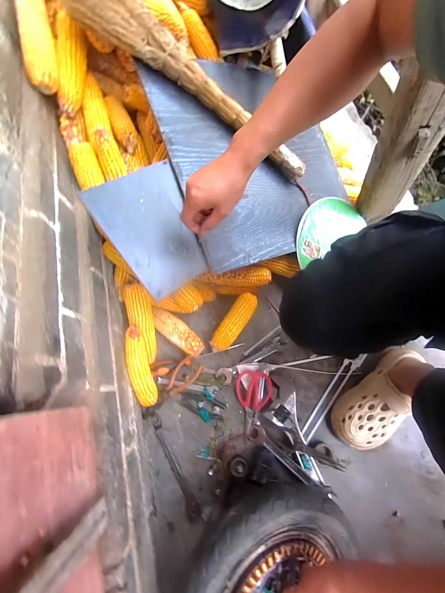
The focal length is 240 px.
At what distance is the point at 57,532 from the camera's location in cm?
27.6

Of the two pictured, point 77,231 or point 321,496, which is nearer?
point 321,496

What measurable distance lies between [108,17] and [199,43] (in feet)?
0.840

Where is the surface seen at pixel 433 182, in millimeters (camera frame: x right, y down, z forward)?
(1148, -612, 1283)

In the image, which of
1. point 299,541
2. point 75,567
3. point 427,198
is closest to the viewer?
point 75,567

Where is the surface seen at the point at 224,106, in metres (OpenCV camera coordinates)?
(0.006, -0.412, 0.533)

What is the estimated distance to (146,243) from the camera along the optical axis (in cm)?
45.9

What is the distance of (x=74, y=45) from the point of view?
20.94 inches

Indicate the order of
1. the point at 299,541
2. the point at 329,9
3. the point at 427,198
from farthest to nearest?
the point at 427,198, the point at 329,9, the point at 299,541

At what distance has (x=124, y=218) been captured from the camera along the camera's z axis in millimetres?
451

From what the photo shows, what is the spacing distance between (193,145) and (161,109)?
0.091m

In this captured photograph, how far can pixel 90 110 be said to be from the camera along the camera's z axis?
56.4cm

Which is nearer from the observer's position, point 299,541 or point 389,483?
point 299,541

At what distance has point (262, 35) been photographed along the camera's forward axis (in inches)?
22.28

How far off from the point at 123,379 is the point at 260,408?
1.050 feet

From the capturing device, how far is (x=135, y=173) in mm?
467

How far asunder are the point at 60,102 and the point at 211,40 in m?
0.411

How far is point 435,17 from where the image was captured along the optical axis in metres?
0.212

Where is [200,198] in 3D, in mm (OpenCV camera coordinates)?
(-31, -142, 353)

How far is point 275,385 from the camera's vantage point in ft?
1.877

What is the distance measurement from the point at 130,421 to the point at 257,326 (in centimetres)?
37.2

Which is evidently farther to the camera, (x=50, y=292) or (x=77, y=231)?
(x=77, y=231)

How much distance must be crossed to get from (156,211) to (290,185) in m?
0.352
